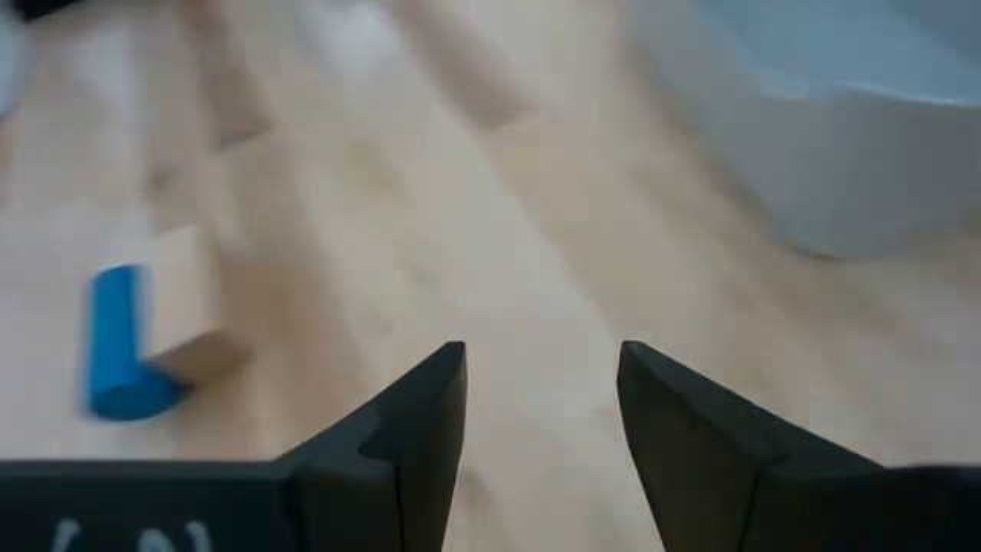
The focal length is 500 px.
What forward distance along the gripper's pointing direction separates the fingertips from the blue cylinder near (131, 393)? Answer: 6.5 cm.
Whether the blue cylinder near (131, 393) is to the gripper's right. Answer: No.
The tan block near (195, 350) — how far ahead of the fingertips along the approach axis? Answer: 7.3 cm.
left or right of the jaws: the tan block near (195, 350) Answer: Left.
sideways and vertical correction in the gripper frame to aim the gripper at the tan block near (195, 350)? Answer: Left 12.7 cm and down 3.7 cm.
